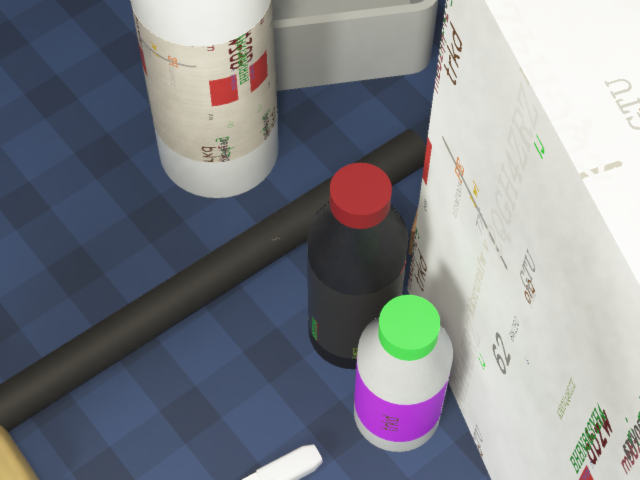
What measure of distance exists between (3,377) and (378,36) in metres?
0.309

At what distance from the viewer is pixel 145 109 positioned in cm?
84.1

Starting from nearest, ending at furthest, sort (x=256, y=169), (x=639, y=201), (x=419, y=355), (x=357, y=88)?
1. (x=639, y=201)
2. (x=419, y=355)
3. (x=256, y=169)
4. (x=357, y=88)

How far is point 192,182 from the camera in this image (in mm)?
798

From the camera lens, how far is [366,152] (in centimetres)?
82.5

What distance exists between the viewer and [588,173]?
46.3 cm

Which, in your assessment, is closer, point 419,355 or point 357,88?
point 419,355

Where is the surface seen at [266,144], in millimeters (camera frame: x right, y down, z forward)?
(-32, -58, 787)

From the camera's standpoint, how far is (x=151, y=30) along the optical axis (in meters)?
0.681

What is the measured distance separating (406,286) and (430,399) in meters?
0.121

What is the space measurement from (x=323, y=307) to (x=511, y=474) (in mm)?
132

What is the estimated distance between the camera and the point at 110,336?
2.403 ft

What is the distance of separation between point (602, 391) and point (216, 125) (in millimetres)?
314

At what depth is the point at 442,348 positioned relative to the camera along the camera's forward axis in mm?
657

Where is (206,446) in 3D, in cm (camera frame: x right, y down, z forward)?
(-6.3, 11.6, 72.6)

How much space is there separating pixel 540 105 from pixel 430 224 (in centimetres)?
20.6

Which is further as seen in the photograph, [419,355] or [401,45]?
[401,45]

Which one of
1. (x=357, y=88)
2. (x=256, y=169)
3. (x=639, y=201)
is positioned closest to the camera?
(x=639, y=201)

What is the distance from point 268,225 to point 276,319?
5.6 cm

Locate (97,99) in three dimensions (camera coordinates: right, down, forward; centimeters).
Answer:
(-14.5, -9.1, 84.5)

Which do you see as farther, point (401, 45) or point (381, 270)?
point (401, 45)

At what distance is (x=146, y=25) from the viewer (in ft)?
2.236

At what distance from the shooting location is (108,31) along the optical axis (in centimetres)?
87.3
